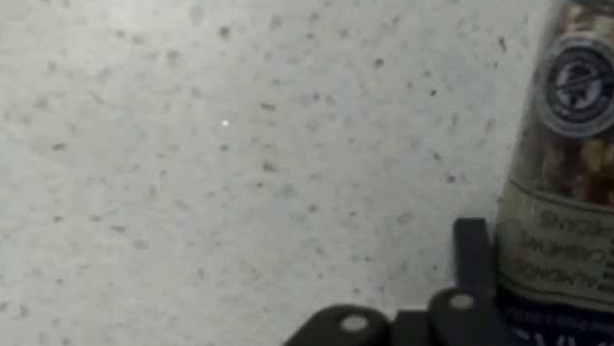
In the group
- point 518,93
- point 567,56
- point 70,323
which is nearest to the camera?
point 567,56

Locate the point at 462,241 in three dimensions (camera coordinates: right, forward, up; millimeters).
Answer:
(33, 148, -14)

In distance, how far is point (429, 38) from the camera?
0.498ft

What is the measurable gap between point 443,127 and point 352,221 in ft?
0.10

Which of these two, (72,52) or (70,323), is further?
(70,323)

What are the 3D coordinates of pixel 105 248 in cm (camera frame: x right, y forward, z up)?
(-4.4, 17.2, -1.7)

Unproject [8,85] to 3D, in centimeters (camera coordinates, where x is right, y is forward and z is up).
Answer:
(-6.0, 16.2, 1.8)

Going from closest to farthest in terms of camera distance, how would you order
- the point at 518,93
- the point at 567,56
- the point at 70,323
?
the point at 567,56 → the point at 518,93 → the point at 70,323

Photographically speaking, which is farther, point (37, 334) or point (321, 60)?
point (37, 334)

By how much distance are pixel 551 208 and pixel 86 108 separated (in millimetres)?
98

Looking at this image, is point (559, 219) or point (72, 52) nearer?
point (559, 219)

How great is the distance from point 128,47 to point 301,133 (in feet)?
0.13

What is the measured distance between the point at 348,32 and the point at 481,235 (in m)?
0.05

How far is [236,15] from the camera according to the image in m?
0.15

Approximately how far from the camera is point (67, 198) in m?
0.17

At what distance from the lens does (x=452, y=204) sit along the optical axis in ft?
0.54

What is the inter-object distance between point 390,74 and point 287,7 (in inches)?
0.99

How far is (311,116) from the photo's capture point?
0.16 m

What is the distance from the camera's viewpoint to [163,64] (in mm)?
158

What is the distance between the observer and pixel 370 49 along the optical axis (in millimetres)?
153

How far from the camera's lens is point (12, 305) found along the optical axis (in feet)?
0.58

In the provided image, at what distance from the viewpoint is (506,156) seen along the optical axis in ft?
0.52
